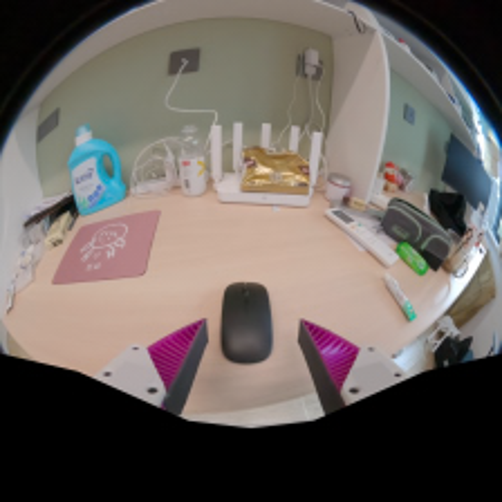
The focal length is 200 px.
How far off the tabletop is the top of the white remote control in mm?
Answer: 21 mm.
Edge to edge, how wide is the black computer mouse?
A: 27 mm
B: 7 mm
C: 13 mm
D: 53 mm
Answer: D: 53 mm
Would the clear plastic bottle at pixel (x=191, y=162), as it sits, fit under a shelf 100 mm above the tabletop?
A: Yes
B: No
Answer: B: No
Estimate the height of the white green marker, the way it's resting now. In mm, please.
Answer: 16 mm.
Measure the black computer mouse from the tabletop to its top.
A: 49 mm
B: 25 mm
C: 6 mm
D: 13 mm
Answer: B: 25 mm
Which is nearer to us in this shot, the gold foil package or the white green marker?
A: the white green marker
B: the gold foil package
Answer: A: the white green marker
